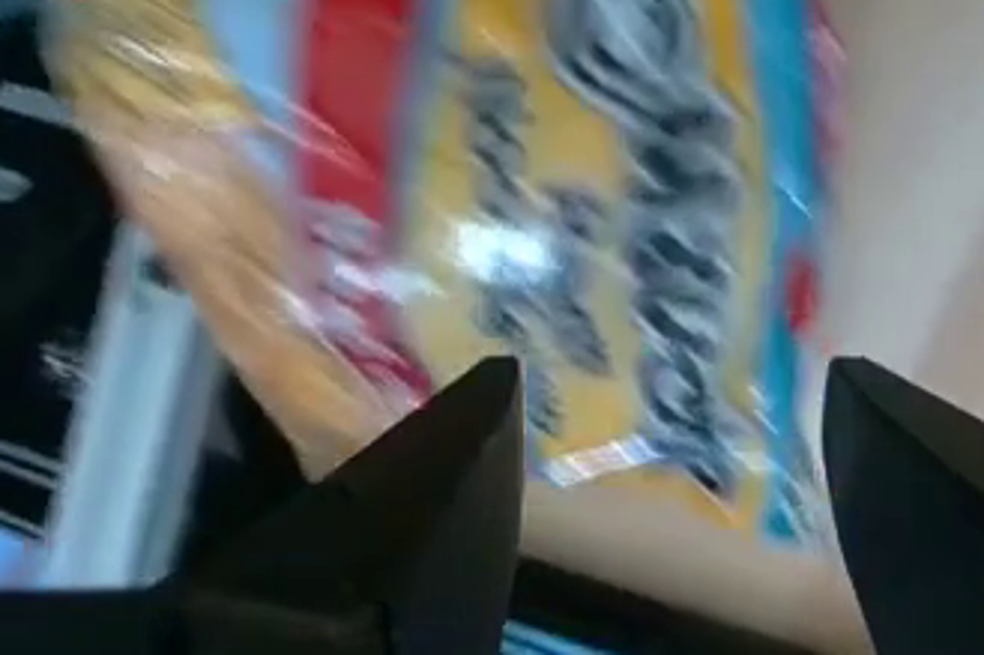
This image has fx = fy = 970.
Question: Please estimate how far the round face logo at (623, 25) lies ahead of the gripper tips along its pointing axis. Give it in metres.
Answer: 0.008 metres

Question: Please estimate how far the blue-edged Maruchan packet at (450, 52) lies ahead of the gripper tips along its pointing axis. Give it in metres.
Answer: 0.014 metres

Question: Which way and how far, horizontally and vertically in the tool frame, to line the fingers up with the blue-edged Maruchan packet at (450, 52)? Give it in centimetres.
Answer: left 2.6 centimetres, up 3.7 centimetres

